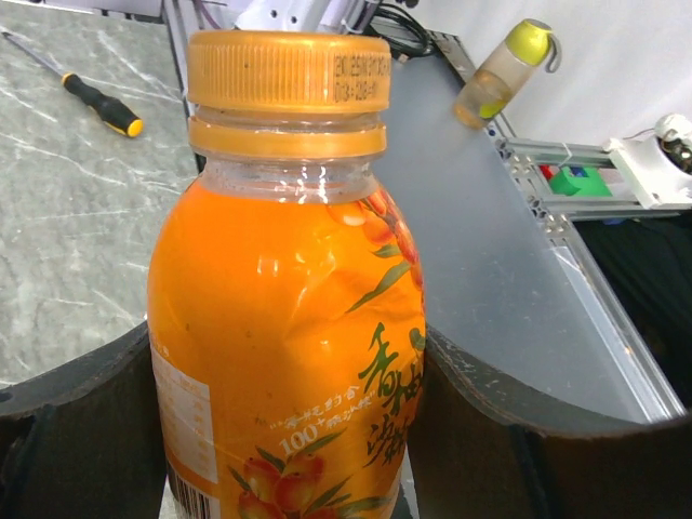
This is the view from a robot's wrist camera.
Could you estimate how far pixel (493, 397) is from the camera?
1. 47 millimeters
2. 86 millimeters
2.
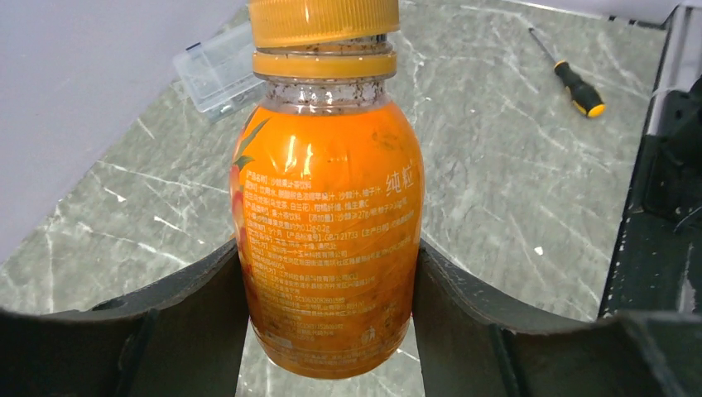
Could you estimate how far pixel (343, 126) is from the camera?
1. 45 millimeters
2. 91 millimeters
2.
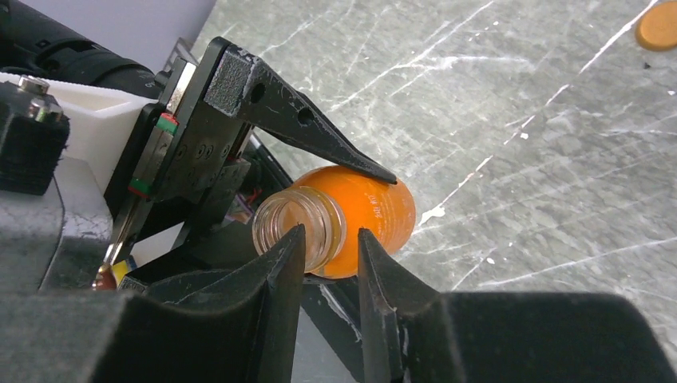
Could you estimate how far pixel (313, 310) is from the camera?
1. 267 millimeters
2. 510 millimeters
2.
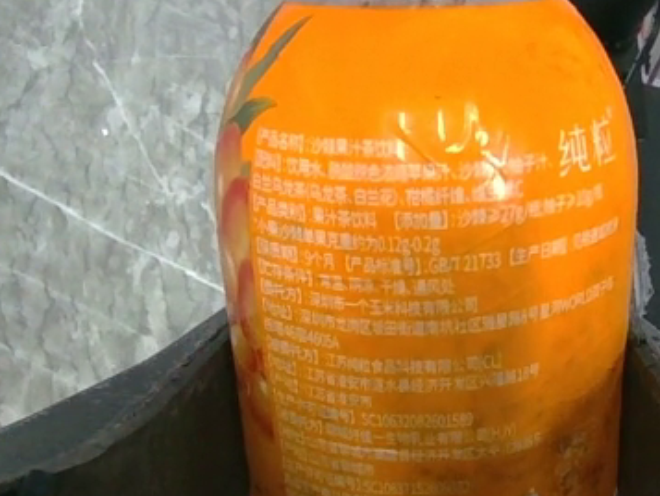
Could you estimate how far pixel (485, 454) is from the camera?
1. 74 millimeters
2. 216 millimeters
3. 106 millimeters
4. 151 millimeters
3.
